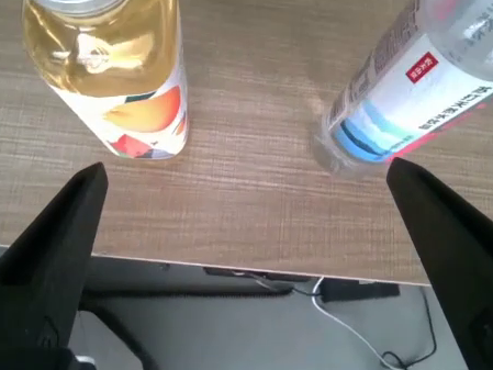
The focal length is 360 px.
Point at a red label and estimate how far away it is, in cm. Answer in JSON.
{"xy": [427, 62], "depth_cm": 14.1}
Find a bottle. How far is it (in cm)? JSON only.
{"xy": [102, 38], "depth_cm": 13.0}
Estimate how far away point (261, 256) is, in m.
0.266
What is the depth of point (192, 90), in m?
0.299
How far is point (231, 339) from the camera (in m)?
1.000
